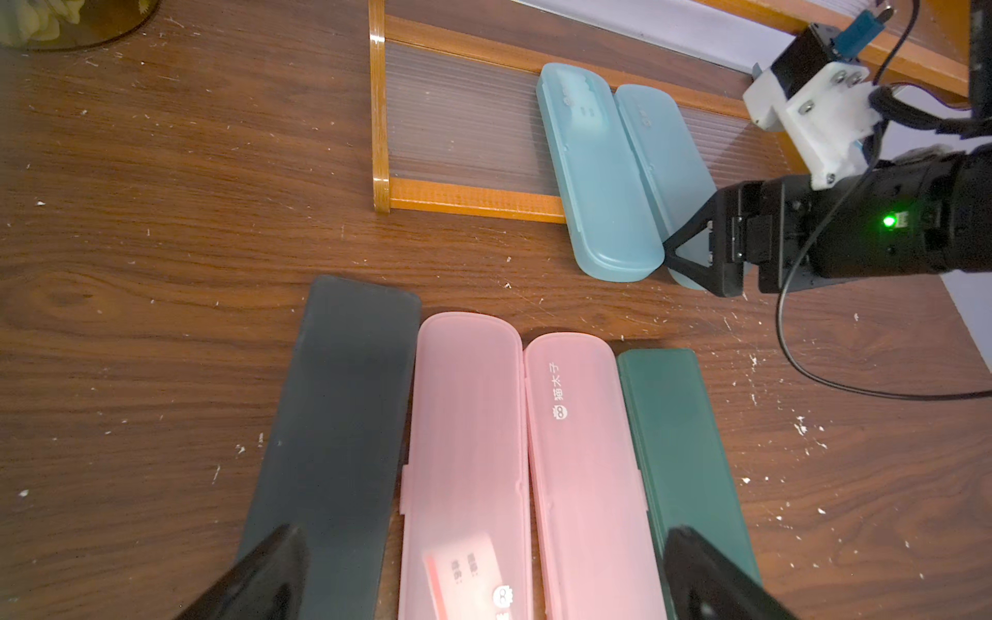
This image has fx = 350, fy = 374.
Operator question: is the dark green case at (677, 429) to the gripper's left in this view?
no
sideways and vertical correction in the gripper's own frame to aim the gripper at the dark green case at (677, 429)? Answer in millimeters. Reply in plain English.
The sideways and vertical offset from the gripper's axis to the dark green case at (677, 429) is 133 mm to the right and 86 mm down.
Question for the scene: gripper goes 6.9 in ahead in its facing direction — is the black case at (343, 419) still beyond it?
no
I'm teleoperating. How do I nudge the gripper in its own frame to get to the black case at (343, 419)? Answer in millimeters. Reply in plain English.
Measured from the fingertips in the gripper frame, the black case at (343, 419) lies 85 mm to the left, 40 mm down and 91 mm forward.
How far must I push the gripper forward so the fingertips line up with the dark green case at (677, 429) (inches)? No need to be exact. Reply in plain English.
Moving straight along its axis, the tool tip reaches the level of the dark green case at (677, 429) after 5 in.
